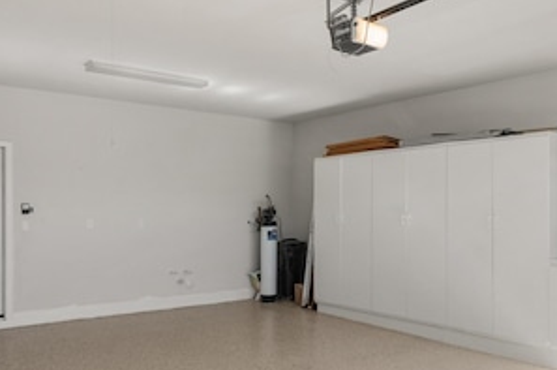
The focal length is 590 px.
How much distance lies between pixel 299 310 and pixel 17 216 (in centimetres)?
353

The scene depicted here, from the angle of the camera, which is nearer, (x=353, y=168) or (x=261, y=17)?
(x=261, y=17)

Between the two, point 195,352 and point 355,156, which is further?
point 355,156

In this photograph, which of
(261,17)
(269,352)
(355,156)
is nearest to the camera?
(261,17)

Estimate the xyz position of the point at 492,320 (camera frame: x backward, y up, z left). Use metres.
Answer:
(-5.24, -1.27, -2.01)

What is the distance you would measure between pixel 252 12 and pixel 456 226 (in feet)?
9.41

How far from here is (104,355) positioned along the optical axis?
5524mm

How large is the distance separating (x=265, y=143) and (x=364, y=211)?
103 inches

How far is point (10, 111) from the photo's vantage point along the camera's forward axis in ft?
23.6

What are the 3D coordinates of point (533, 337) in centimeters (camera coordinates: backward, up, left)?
(-487, -134, -226)

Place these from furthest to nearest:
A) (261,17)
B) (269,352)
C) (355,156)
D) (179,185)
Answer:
(179,185) > (355,156) > (269,352) > (261,17)

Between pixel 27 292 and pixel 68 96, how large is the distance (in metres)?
2.35

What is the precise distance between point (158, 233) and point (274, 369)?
364 cm

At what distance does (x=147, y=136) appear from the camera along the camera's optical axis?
8.05 m

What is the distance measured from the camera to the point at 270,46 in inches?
201

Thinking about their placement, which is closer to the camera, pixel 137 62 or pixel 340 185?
pixel 137 62

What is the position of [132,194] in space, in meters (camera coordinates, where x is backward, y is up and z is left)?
(-7.91, -0.15, 1.84)

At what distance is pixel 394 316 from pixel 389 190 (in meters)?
1.41

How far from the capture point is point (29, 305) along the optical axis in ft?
23.5

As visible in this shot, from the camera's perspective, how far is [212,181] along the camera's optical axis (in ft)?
28.0

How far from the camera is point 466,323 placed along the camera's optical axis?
216 inches

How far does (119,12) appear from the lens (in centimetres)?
446

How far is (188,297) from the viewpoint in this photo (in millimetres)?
8248
